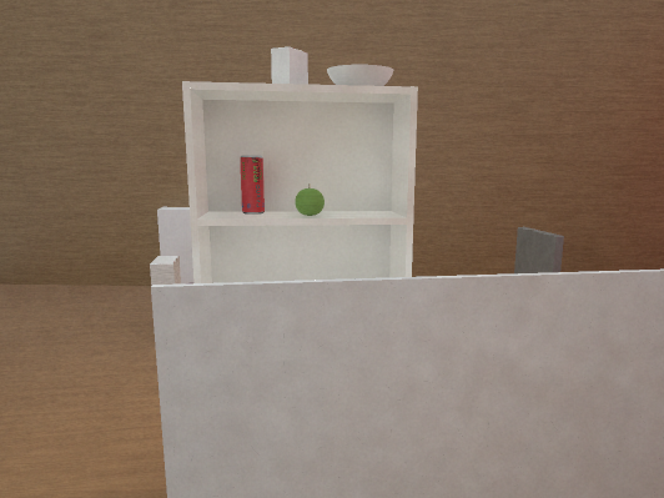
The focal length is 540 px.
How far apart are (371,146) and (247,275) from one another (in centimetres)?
44.6

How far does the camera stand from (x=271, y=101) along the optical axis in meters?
1.326

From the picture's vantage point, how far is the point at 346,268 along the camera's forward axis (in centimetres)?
140.5

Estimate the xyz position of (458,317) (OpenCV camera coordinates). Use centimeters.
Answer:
(26.8, 14.5, 113.5)

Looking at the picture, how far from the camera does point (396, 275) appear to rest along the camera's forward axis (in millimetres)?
1334

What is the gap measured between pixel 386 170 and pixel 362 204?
10.2cm

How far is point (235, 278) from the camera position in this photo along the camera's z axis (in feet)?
4.536

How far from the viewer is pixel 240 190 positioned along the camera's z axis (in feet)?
4.432

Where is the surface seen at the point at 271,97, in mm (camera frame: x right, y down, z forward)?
(-137, -342, 1268)

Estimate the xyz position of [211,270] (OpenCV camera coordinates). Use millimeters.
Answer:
(-302, 54, 1374)

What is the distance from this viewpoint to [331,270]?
55.19 inches

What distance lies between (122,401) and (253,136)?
5.145 ft

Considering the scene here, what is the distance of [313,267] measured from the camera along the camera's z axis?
1397 millimetres

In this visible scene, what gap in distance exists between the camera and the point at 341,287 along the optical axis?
1.088 m

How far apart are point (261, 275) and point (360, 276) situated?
254 mm

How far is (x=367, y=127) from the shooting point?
1.356m
